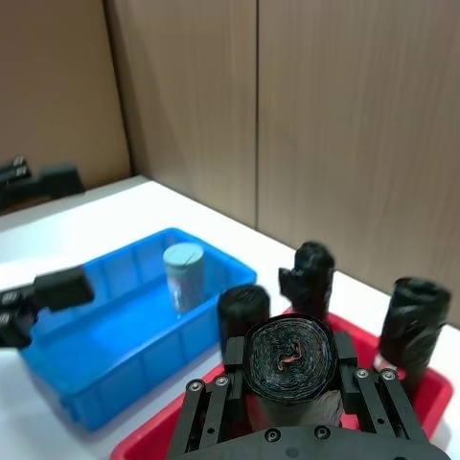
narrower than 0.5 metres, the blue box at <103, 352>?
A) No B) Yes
B

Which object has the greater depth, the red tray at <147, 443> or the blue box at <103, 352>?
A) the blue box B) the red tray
A

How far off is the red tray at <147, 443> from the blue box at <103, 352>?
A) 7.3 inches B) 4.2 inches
A

